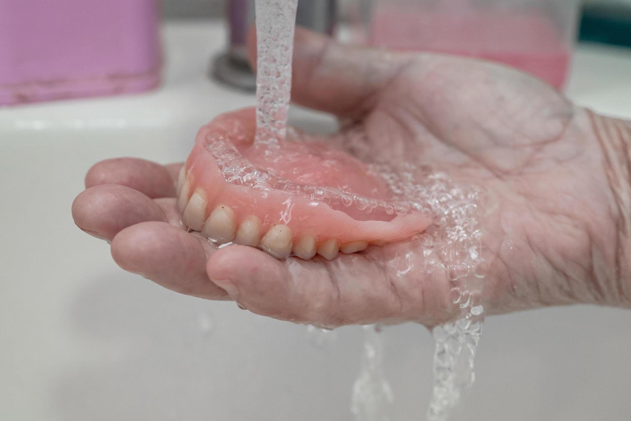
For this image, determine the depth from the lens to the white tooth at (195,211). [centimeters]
22.1 cm
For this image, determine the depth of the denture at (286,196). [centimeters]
21.7 cm
